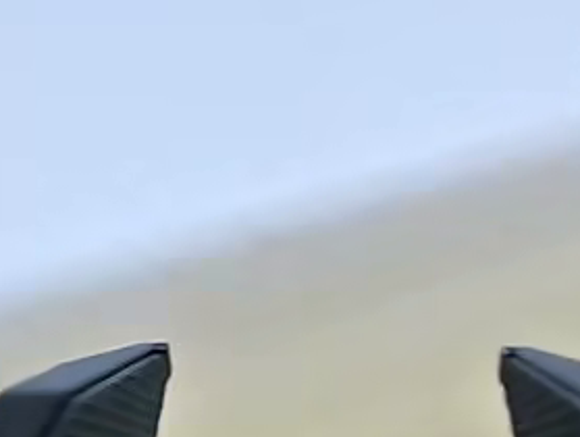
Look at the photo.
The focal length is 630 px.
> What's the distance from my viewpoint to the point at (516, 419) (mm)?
Approximately 91 millimetres.
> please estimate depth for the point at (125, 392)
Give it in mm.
Approximately 83 millimetres.
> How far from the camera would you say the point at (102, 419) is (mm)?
Approximately 76 millimetres.
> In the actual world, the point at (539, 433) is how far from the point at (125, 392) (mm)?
Approximately 56 millimetres.
